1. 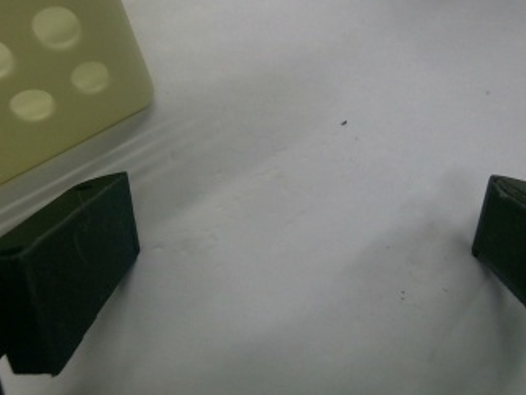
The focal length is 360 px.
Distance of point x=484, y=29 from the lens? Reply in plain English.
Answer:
Relative to the camera, point x=484, y=29 sits at a depth of 12.9 cm.
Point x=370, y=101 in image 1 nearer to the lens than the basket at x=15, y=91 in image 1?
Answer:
nope
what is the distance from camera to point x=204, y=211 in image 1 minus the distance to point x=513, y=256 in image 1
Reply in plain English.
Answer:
How much farther point x=204, y=211 in image 1 is than point x=513, y=256 in image 1 from the camera: 3.0 cm.
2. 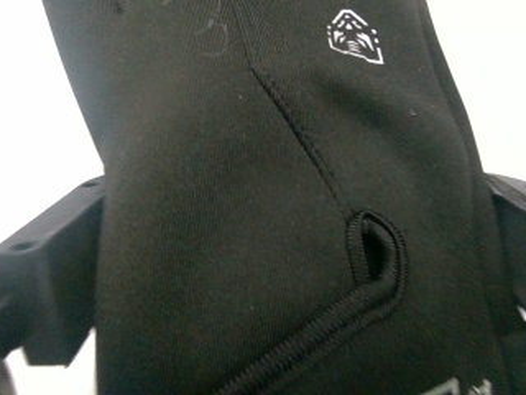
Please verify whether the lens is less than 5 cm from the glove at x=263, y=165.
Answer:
nope
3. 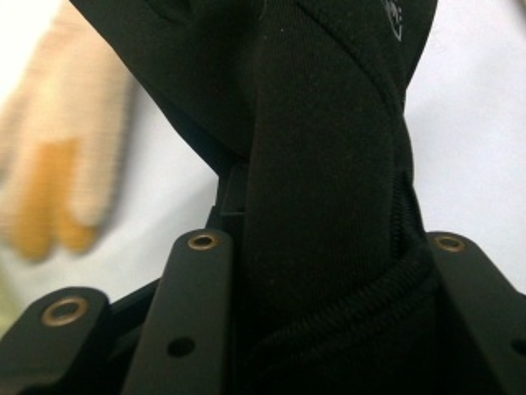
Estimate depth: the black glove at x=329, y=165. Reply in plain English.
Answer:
Relative to the camera, the black glove at x=329, y=165 sits at a depth of 6.8 cm.
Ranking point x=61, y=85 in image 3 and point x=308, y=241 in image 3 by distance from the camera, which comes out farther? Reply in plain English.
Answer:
Looking at point x=61, y=85 in image 3 and point x=308, y=241 in image 3, the one further back is point x=61, y=85 in image 3.
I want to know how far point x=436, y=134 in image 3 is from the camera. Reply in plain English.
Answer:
Seen from the camera, point x=436, y=134 in image 3 lies at a depth of 21.2 cm.
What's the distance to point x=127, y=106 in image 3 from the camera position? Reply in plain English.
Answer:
From where the picture was taken, point x=127, y=106 in image 3 is about 22.0 cm away.
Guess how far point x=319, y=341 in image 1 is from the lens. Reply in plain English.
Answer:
Along the camera's viewing axis, point x=319, y=341 in image 1 is 8.5 cm out.
